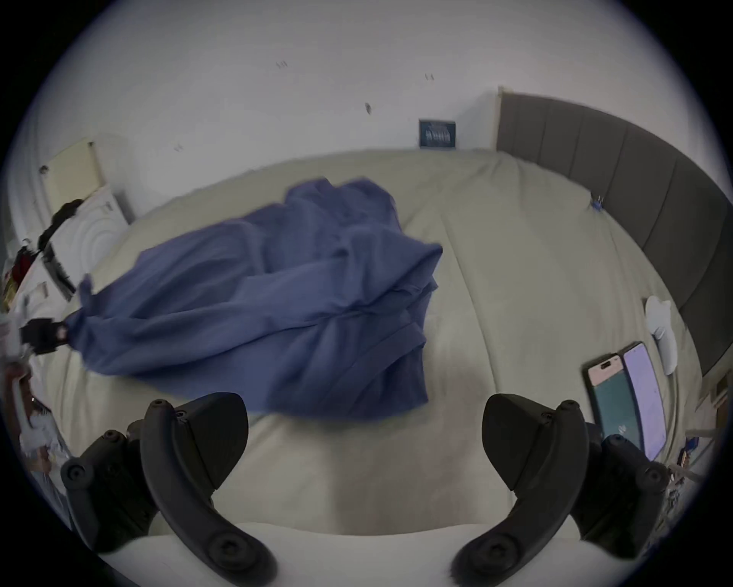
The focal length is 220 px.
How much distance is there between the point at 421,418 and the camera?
0.144 meters

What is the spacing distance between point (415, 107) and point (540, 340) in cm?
102.1

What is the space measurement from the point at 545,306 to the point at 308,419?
271 millimetres

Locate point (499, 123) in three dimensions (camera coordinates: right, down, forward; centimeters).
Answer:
(56.4, -72.4, 61.5)

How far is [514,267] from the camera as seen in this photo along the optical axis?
0.237 m

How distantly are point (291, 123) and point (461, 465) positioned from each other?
1.131 meters

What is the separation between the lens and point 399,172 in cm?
49.8

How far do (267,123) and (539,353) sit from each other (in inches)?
45.19

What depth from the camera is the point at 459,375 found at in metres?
0.163

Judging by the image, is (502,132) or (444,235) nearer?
(444,235)

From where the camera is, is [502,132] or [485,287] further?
[502,132]

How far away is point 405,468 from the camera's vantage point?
4.72 inches

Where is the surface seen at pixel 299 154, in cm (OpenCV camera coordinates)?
(-30.4, -63.6, 82.8)

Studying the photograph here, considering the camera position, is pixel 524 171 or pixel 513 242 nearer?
pixel 513 242

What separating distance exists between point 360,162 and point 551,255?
2.001 feet

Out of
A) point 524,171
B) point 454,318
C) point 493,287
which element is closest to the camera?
point 454,318

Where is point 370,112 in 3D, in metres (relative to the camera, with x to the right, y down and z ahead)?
(0.017, -0.783, 0.725)

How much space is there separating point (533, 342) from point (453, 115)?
1.057 meters

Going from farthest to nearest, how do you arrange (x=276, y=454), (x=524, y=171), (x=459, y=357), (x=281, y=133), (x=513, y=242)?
1. (x=281, y=133)
2. (x=524, y=171)
3. (x=513, y=242)
4. (x=459, y=357)
5. (x=276, y=454)

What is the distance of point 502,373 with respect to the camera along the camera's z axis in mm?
158

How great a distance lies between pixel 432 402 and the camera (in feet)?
0.497

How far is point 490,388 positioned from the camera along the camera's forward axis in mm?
152

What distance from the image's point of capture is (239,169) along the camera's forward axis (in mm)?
823
